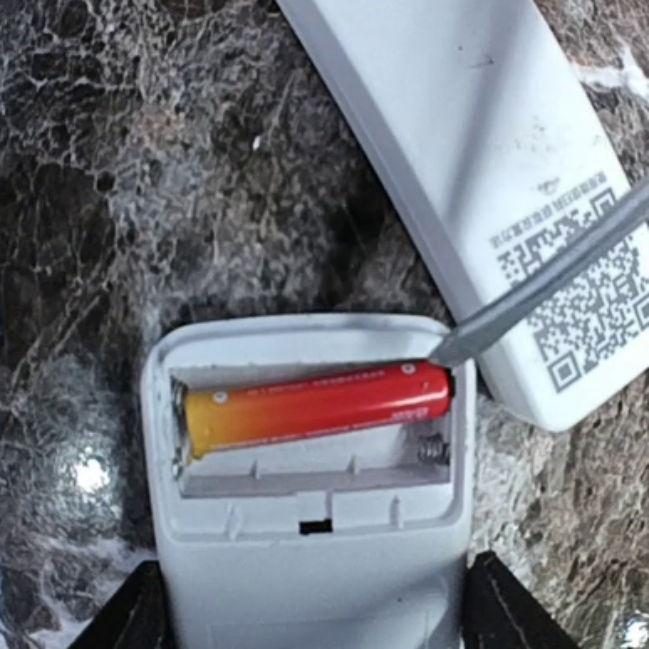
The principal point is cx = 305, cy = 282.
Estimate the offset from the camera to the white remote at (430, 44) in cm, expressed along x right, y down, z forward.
[1.9, -3.6, 8.1]
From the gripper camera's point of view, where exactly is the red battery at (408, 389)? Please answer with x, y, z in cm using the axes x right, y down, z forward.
[1.6, 1.7, 8.9]
